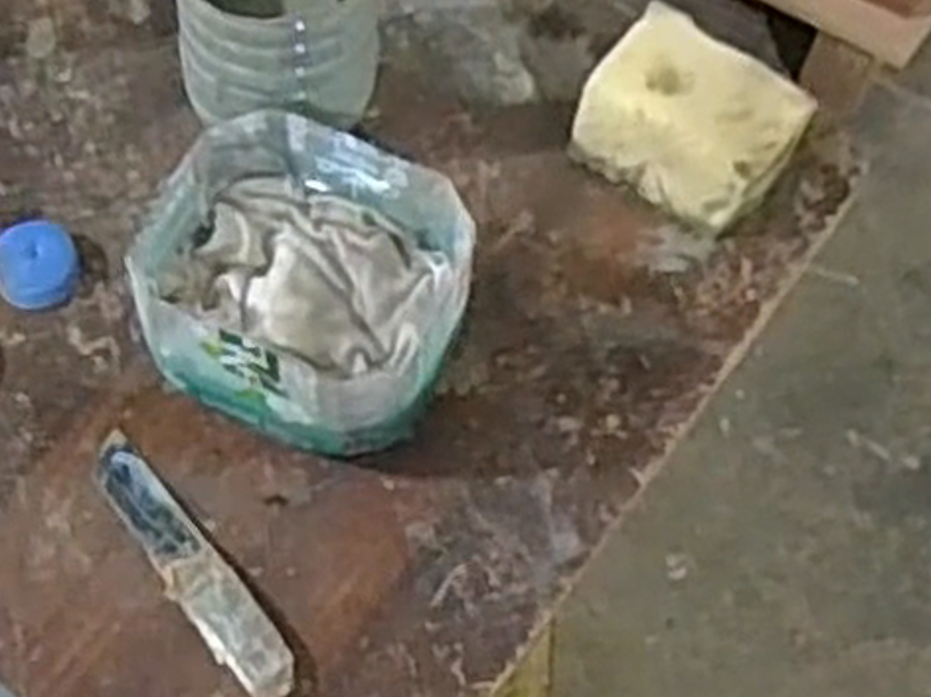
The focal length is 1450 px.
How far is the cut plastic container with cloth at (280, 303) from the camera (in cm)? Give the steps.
Edge pixels: (148, 211), (451, 349)
True size ~ 11.0 cm
Size in the image = sqrt((451 - 148)**2 + (349 - 211)**2) = 333 px
Distance from the camera = focal length * true size / size in the image = 1450 * 11.0 / 333 = 47.9 cm
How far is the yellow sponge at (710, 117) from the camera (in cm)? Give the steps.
Edge pixels: (596, 64), (779, 177)
True size ~ 7.6 cm
Size in the image = sqrt((779 - 596)**2 + (177 - 64)**2) = 215 px
Distance from the camera = focal length * true size / size in the image = 1450 * 7.6 / 215 = 51.3 cm
